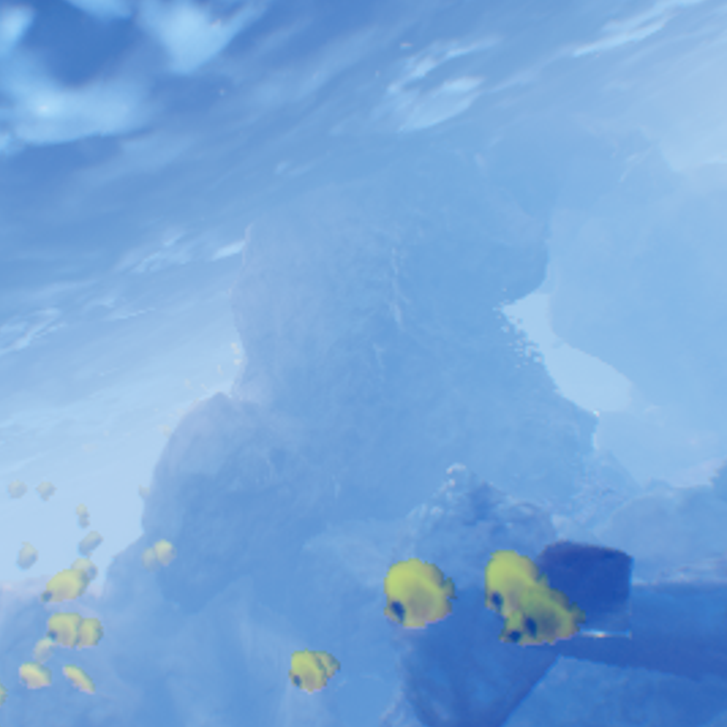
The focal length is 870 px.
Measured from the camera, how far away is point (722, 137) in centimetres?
4701

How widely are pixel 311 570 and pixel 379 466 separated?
11.0ft

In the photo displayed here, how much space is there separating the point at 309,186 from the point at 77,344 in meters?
9.56

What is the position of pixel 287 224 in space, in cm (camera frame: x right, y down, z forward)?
(-207, -359, 2240)

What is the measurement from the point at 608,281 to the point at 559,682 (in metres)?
25.0

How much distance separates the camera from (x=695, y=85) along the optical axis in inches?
1262

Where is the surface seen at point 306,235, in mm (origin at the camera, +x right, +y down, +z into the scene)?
(-1553, -3260, 22093)

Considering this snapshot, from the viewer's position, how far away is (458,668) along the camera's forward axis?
1092 cm

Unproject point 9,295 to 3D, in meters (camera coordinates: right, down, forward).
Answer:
(-8.28, -1.59, 19.47)

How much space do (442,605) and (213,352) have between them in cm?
3247

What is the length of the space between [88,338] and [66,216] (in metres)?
10.4

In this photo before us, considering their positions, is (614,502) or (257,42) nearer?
(257,42)

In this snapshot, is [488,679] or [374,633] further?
[374,633]

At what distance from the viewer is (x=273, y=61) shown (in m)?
14.7

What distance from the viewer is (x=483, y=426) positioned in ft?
76.5

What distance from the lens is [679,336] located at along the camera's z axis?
3519 centimetres

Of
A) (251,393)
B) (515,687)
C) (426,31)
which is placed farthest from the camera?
(251,393)

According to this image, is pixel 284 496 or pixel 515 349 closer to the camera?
pixel 284 496

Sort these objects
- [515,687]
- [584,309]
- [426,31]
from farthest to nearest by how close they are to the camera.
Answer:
1. [584,309]
2. [426,31]
3. [515,687]

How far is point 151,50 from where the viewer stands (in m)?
12.5

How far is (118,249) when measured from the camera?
19962 millimetres

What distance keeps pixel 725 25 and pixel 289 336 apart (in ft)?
52.5

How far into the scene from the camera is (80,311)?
23.3m
